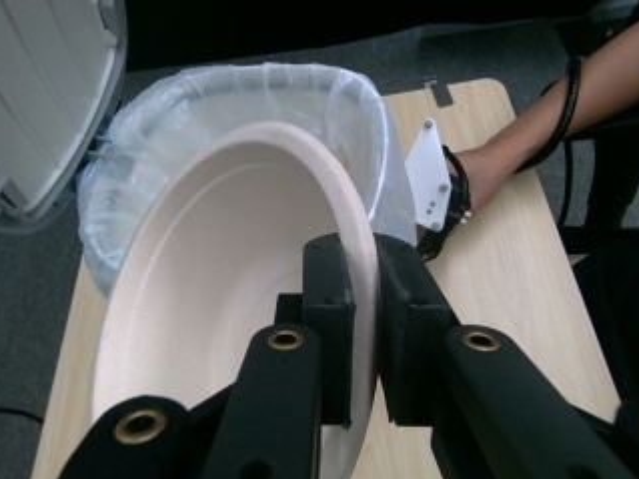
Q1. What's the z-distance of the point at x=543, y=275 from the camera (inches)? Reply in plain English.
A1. Maybe 18.4 inches.

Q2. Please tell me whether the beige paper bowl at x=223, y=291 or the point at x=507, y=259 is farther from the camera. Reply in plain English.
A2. The more distant is the point at x=507, y=259.

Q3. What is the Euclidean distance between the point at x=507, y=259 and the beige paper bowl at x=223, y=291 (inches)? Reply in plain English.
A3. About 15.0 inches apart.

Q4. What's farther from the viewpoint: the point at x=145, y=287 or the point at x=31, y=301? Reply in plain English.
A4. The point at x=31, y=301, I'd say.

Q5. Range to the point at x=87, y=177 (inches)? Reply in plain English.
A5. Its depth is about 12.0 inches.

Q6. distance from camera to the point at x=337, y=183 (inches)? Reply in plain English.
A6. About 4.4 inches from the camera.

